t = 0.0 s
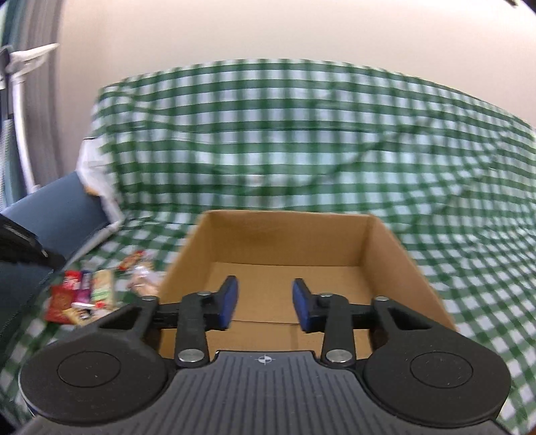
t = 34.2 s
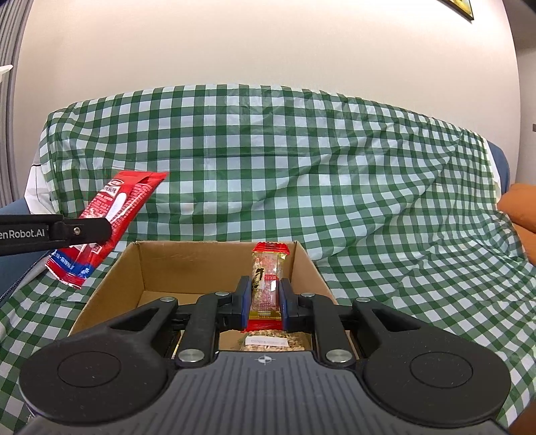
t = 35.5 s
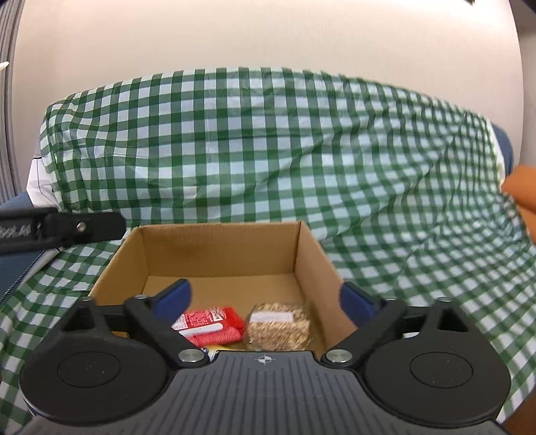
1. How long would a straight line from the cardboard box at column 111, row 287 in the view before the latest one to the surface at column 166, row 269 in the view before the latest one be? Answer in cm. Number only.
12.3
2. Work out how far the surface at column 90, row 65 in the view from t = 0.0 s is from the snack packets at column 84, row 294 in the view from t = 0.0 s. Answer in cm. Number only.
88.0
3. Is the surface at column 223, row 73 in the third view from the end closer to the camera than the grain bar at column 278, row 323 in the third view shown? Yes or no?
No.
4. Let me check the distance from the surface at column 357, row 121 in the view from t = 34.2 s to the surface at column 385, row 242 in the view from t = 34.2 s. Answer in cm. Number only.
36.3
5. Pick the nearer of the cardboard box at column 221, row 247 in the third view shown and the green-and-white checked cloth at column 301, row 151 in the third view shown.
cardboard box
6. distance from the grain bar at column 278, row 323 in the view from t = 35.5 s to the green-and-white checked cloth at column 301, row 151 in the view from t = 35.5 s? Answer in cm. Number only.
46.0
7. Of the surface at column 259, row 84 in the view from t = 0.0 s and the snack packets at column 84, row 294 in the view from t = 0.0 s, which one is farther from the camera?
surface at column 259, row 84 in the view from t = 0.0 s
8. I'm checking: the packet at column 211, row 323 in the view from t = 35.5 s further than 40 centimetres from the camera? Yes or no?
No.
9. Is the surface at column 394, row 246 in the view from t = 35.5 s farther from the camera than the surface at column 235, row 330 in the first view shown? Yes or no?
Yes.
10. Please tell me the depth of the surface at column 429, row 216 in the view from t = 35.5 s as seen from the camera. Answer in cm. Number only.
65.9
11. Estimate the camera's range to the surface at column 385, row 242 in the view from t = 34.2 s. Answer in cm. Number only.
64.1
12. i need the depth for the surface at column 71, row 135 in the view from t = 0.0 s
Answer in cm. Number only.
77.6
